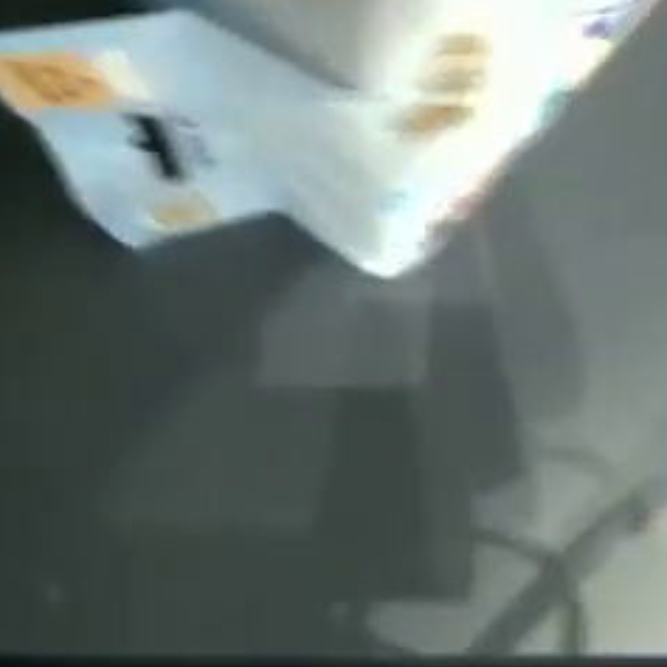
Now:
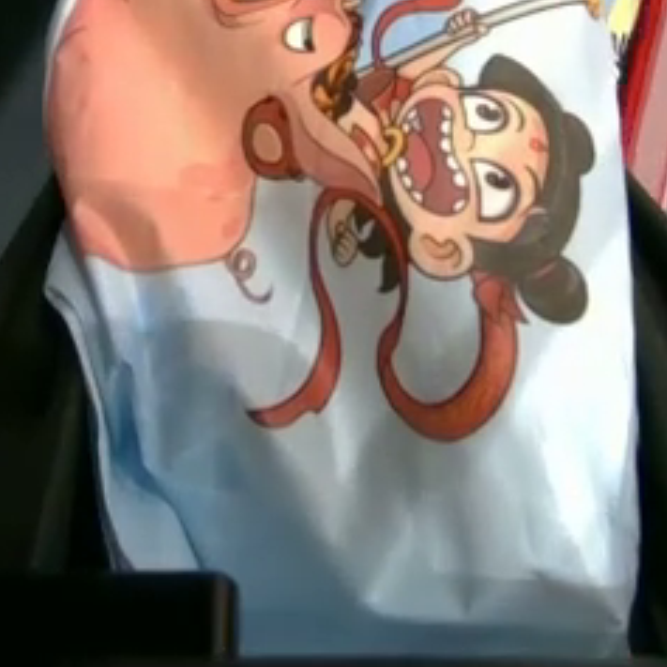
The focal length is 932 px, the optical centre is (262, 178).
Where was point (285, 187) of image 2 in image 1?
moved
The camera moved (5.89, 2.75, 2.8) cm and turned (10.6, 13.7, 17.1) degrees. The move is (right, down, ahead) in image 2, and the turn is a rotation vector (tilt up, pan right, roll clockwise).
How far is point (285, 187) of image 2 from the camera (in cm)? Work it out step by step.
Match in image 1: it moved, so can't triangulate
Estimated depth ~ 8.6 cm
